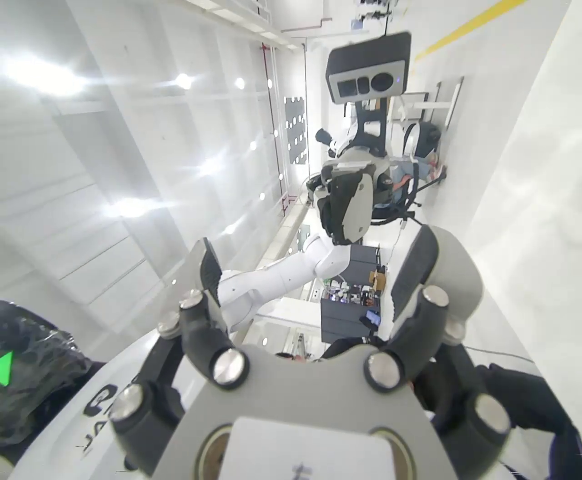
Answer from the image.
**What's the depth of the spot at (131, 224) in this frame? I need it in centimetres.**
around 388 centimetres

**For this image, determine the depth of the spot at (357, 54). I need it in centimetres.**
around 17 centimetres

**Is it the spot at (83, 309) or the spot at (230, 208) that's farther from the camera?**
the spot at (230, 208)

**From the camera's point of view, how much farther is the spot at (134, 182) than the spot at (497, 291)? I need it in centimetres.**
around 350 centimetres

**depth of the spot at (259, 48)
I need it in centimetres.**
around 625 centimetres

